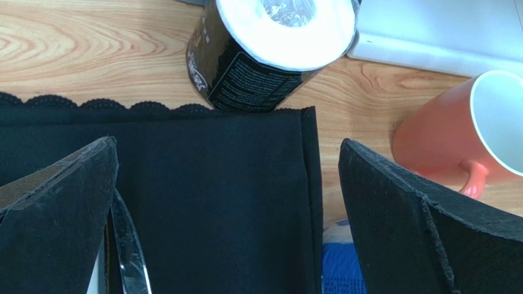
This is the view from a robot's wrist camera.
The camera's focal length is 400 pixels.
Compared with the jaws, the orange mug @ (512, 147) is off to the right.
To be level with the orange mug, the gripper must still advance 9.5 cm.
